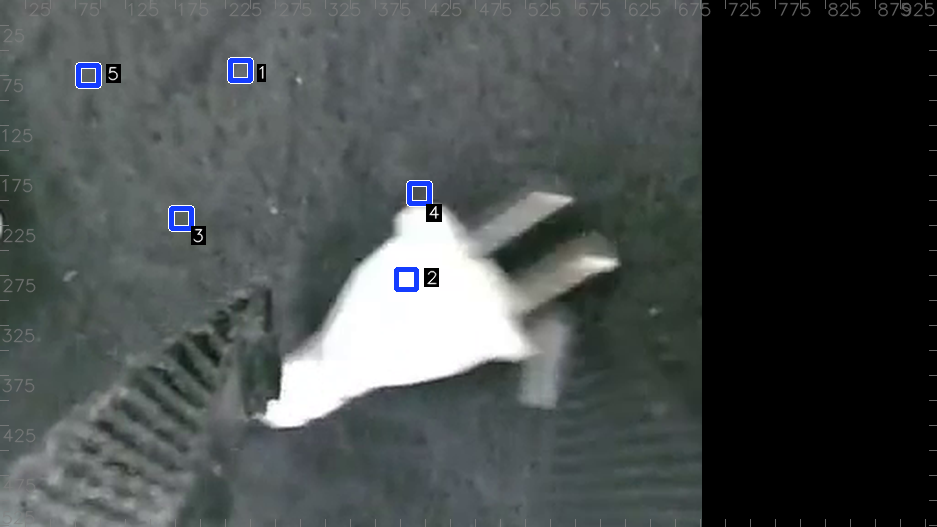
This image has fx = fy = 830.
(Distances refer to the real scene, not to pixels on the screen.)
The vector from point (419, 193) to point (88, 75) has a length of 0.054 meters.
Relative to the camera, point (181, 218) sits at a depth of 0.129 meters.
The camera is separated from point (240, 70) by 0.122 meters.
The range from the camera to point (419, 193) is 0.123 meters.
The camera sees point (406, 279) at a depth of 0.119 meters.
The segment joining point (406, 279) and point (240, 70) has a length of 0.040 meters.
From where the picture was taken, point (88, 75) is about 0.125 meters away.
